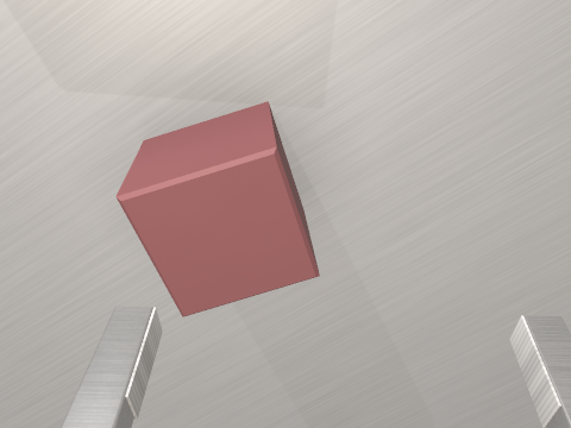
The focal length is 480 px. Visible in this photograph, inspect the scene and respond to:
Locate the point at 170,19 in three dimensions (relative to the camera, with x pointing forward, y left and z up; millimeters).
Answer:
(182, 43, 73)

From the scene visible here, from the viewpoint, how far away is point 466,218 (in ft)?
0.778

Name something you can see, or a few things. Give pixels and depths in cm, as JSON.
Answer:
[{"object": "cube", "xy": [219, 211], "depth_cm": 16.2}]

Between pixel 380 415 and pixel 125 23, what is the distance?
0.266 metres

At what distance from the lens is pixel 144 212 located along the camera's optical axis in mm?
160

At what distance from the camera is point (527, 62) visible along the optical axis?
201mm

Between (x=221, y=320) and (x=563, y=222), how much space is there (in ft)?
0.614

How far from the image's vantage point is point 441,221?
0.237 meters

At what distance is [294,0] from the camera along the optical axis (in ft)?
0.598

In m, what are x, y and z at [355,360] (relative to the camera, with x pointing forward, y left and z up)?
(0.280, -0.041, -0.087)

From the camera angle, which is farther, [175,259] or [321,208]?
[321,208]

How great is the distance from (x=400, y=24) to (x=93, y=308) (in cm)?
19.7

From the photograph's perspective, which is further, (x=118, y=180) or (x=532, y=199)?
(x=532, y=199)

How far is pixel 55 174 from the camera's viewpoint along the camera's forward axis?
20.9 cm

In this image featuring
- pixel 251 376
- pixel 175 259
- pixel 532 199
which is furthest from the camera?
pixel 251 376

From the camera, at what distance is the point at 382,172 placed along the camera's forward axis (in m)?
0.221

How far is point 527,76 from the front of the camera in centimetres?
20.4

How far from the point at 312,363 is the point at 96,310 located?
0.122 meters
